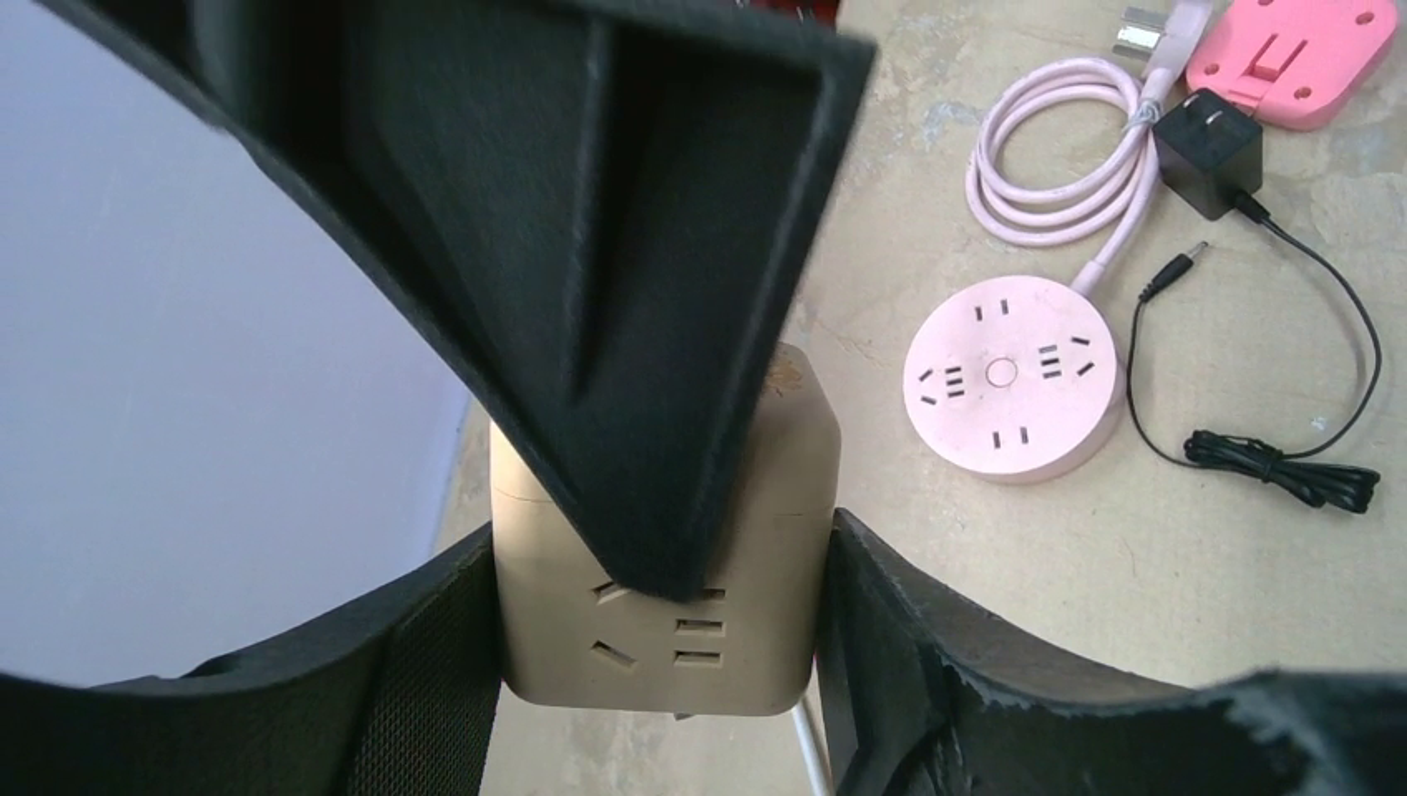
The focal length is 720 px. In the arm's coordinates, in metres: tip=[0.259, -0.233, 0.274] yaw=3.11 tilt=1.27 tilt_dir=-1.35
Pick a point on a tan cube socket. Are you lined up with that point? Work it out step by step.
Tan cube socket: pixel (623, 650)
Where the gripper would land if lowered vertically: (1032, 597)
Error right in the picture ~ 0.009 m (as if seen from straight overhead; perspective puts the point's pixel left of the landing spot)
Error up in the picture ~ -0.026 m
Picture right, in the arm's axes = (cos(yaw), sin(yaw)) = (cos(3.11), sin(3.11)) = (-1.000, 0.032)
Picture up, in the arm's axes = (-sin(yaw), cos(yaw)) = (-0.032, -1.000)
Move = error right * picture right + error up * picture up = 0.009 * (-1.000, 0.032) + (-0.026) * (-0.032, -1.000) = (-0.008, 0.026) m
Target = tip + move = (0.259, -0.233) + (-0.008, 0.026) = (0.251, -0.207) m
Distance to move = sqrt((-0.008)**2 + 0.026**2) = 0.027 m
Lined up (within 0.02 m)? 0.027 >= 0.02, so no
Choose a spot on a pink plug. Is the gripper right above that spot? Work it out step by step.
Pink plug: pixel (1286, 53)
Where the gripper would land if lowered vertically: (1032, 597)
Error right in the picture ~ 0.147 m
Error up in the picture ~ 0.228 m
Picture right, in the arm's axes = (cos(yaw), sin(yaw)) = (cos(3.11), sin(3.11)) = (-1.000, 0.032)
Picture up, in the arm's axes = (-sin(yaw), cos(yaw)) = (-0.032, -1.000)
Move = error right * picture right + error up * picture up = 0.147 * (-1.000, 0.032) + 0.228 * (-0.032, -1.000) = (-0.154, -0.223) m
Target = tip + move = (0.259, -0.233) + (-0.154, -0.223) = (0.105, -0.456) m
Distance to move = sqrt((-0.154)**2 + (-0.223)**2) = 0.271 m
Lined up (within 0.02 m)? 0.271 >= 0.02, so no
